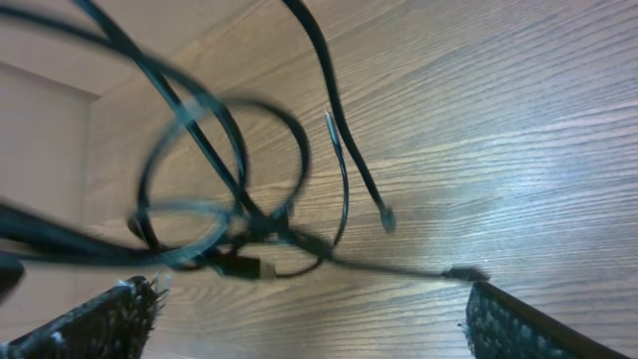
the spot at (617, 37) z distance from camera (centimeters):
32.6
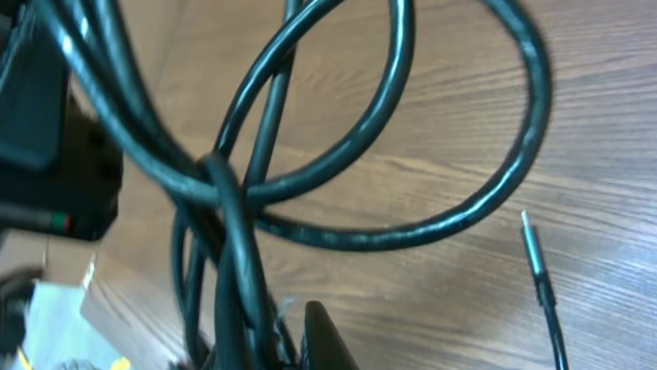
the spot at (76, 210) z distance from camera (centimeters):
12.9
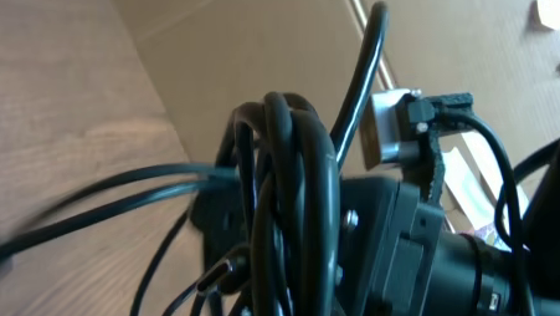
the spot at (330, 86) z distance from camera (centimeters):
76.0
